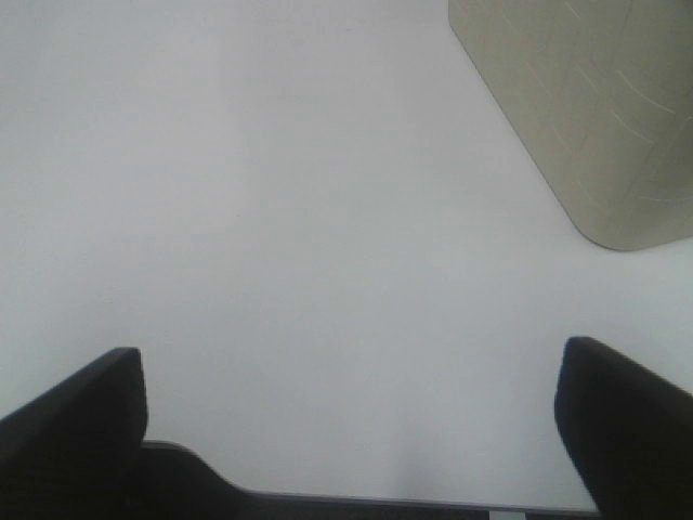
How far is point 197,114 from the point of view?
1.583 ft

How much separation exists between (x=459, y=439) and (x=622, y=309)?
14.0 cm

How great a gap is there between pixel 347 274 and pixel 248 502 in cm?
15.5

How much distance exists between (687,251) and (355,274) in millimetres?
229

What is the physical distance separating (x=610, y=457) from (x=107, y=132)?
0.470 metres

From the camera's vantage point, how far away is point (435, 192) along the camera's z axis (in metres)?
0.422

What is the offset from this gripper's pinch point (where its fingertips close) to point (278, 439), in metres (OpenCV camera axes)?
(-0.040, 0.085, 0.200)

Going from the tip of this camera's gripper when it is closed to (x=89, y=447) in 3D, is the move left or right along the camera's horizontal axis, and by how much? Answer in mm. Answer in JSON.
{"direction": "left", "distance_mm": 45}

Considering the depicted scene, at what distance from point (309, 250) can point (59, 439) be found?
0.310 metres

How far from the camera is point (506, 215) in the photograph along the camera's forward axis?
406mm

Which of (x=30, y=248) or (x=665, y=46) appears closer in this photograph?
(x=665, y=46)

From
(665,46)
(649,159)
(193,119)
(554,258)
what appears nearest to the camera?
(665,46)

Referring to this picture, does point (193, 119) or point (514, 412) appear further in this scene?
point (193, 119)

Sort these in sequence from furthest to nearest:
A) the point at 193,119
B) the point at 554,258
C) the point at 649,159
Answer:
the point at 193,119 → the point at 554,258 → the point at 649,159

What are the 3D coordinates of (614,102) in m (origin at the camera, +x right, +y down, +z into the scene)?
(0.147, -0.076, 0.299)

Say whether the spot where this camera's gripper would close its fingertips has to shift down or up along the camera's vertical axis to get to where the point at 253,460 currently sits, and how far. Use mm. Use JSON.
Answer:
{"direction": "down", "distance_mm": 95}

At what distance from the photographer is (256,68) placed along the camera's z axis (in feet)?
1.692

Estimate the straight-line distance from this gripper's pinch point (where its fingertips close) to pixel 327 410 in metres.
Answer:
0.220

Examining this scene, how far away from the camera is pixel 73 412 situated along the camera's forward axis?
91 mm

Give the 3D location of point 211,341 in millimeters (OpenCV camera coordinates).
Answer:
(-89, 66, 357)

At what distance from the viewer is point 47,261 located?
0.398 metres

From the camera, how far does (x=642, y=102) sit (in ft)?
0.916

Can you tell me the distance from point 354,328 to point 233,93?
26.1cm

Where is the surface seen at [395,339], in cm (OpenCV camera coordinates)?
(3.2, 6.4, 35.3)

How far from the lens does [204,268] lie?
390mm

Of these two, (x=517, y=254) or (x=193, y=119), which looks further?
(x=193, y=119)

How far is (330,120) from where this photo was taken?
472 mm
